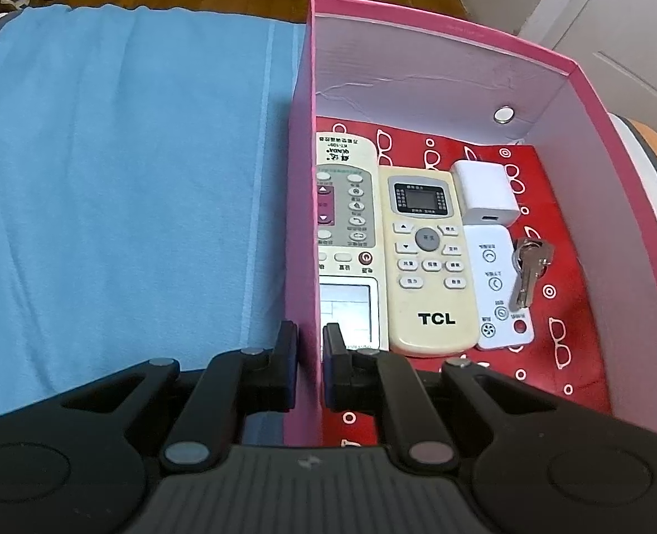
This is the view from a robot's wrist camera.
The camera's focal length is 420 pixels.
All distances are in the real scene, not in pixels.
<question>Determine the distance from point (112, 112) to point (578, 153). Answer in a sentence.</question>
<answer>Measured in 3D, the distance from point (112, 112) to point (578, 153) is 0.353m.</answer>
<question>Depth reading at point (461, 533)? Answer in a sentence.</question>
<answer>Along the camera's viewing axis, point (461, 533) is 0.046m out.</answer>
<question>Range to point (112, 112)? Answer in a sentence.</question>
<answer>Looking through the camera, point (112, 112) is about 0.273m away.</answer>
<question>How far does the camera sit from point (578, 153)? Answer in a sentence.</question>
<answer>The depth at point (578, 153) is 0.260m.</answer>
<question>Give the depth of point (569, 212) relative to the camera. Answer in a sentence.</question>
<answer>From the viewpoint of this photo, point (569, 212) is 0.274m away.</answer>
